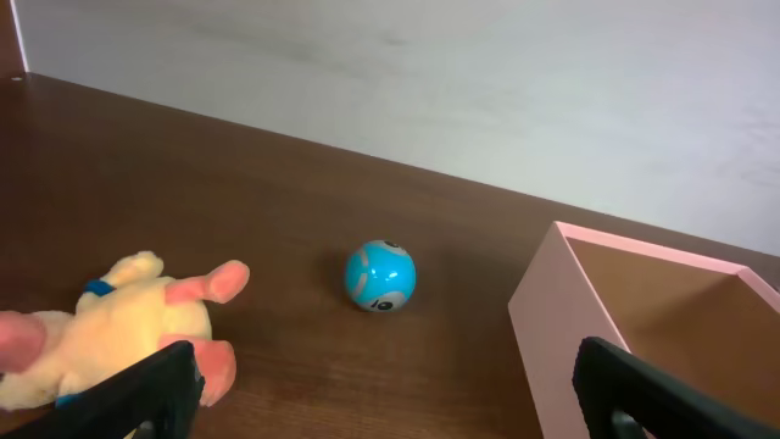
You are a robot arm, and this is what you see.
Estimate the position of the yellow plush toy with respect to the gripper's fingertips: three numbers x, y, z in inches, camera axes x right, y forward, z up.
(-7.1, 4.8, -1.5)
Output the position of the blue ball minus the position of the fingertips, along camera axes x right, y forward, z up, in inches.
(-0.3, 8.5, -0.5)
